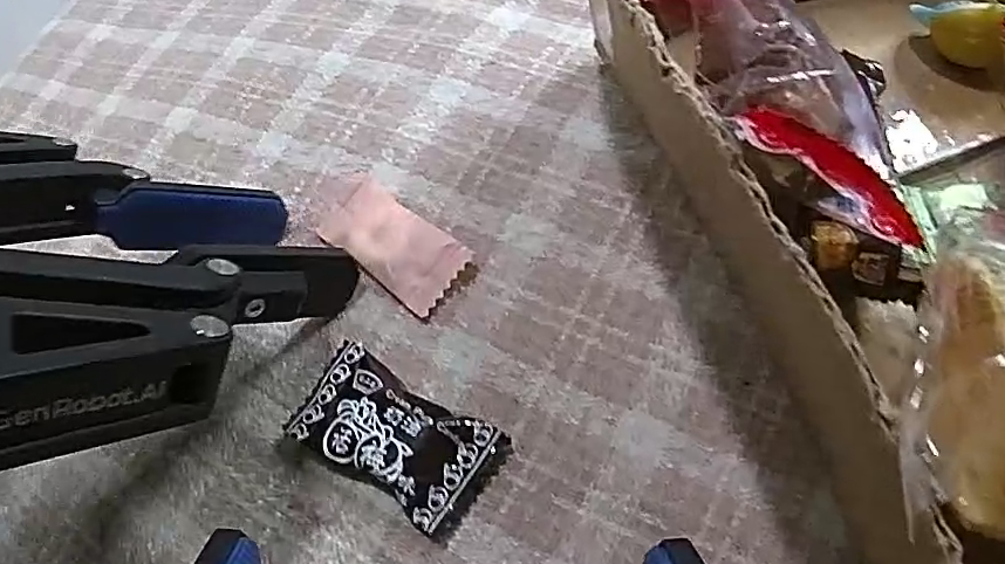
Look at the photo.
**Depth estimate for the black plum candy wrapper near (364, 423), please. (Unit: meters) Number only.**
0.169

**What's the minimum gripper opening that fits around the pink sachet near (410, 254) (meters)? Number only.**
0.021

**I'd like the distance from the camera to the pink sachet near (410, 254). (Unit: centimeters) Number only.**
19.4

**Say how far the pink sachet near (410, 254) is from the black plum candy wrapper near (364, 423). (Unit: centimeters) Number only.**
5.1

